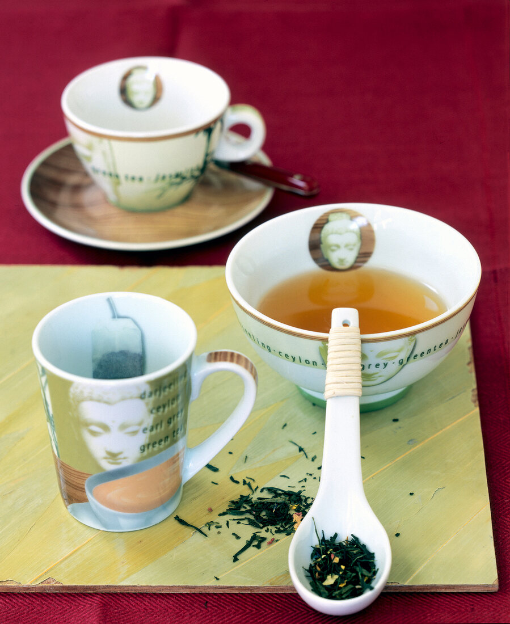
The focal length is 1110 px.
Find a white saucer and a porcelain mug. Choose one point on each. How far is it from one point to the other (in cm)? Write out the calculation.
White saucer: pixel (128, 229), depth ≈ 70.2 cm
Porcelain mug: pixel (125, 410), depth ≈ 45.3 cm
Difference across the image ≈ 9.6 cm
Depth difference = 70.2 - 45.3 = 24.9 cm
Distance = √(difference across the image² + depth difference²) = √(9.6² + 24.9²) = 26.7 cm
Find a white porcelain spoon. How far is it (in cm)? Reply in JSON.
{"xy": [341, 477], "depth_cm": 48.0}
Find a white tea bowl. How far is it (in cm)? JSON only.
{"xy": [367, 248], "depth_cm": 58.3}
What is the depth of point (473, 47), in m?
0.958
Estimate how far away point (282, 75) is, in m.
0.926
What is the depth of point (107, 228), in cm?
70.3
